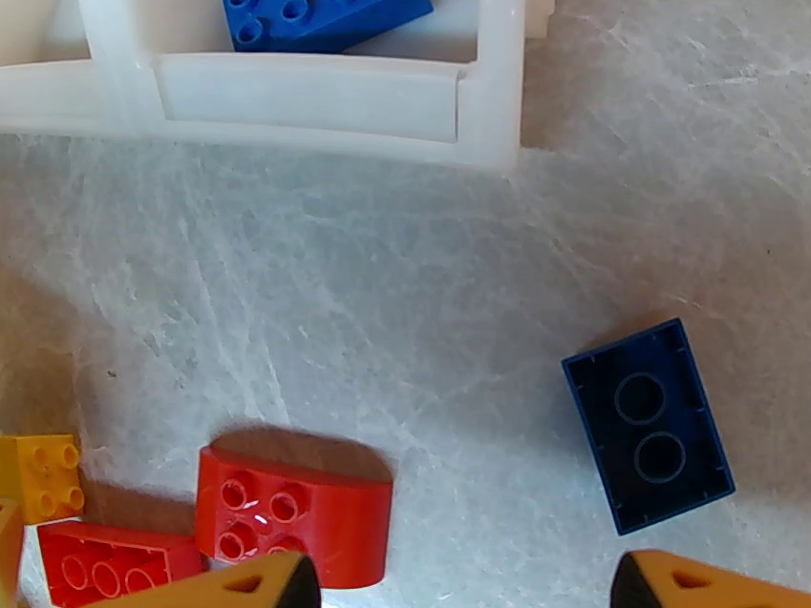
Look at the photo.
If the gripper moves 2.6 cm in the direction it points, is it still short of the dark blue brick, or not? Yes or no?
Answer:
Yes
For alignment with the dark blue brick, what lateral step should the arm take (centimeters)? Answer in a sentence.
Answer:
Measured sideways from the fingers, the position of the dark blue brick is 4.7 cm right.
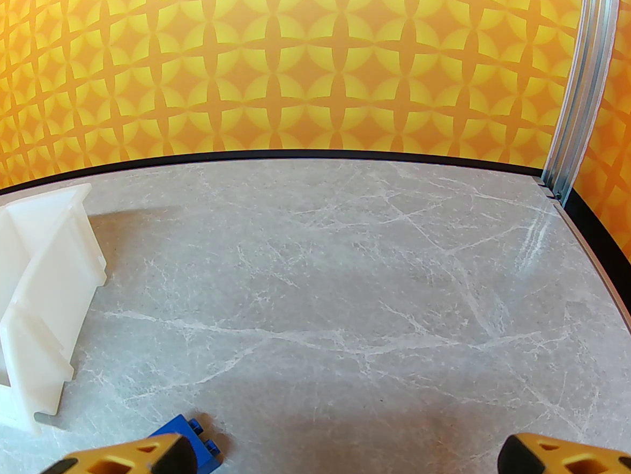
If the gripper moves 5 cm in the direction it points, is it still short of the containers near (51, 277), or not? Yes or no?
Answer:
Yes
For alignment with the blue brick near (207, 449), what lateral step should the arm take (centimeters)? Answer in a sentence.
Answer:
Measured sideways from the fingers, the position of the blue brick near (207, 449) is 6.9 cm left.
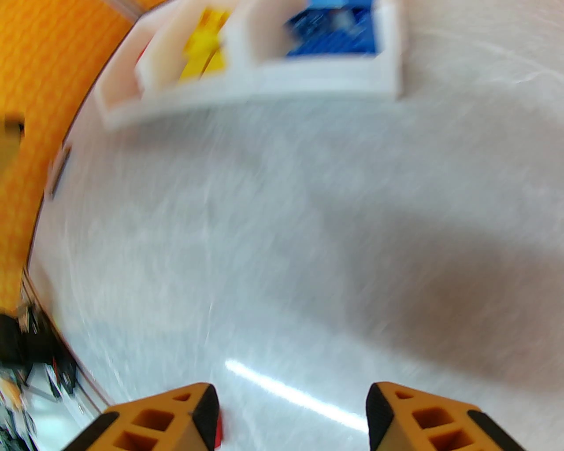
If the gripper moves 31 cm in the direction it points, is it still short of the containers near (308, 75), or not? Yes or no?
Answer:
No
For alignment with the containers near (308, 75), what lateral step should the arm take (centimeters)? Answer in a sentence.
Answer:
Measured sideways from the fingers, the position of the containers near (308, 75) is 1.4 cm right.
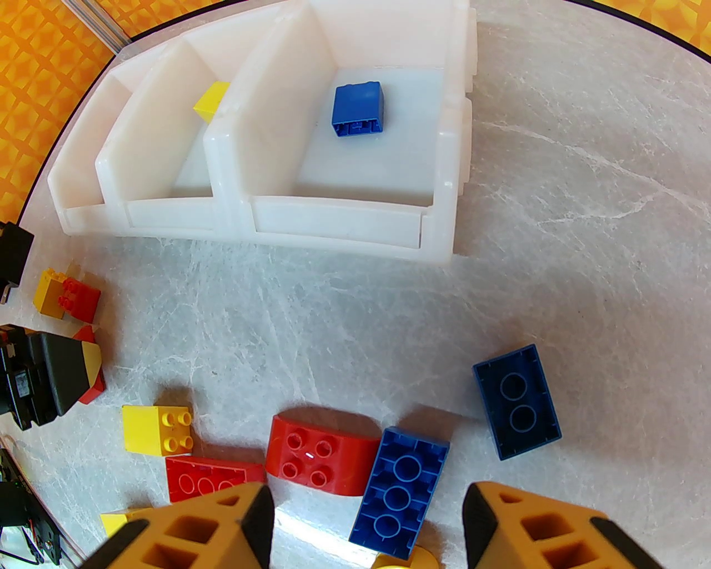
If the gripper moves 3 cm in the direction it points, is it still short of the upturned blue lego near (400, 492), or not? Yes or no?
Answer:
Yes
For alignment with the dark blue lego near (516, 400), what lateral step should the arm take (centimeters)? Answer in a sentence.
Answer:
Measured sideways from the fingers, the position of the dark blue lego near (516, 400) is 7.1 cm right.
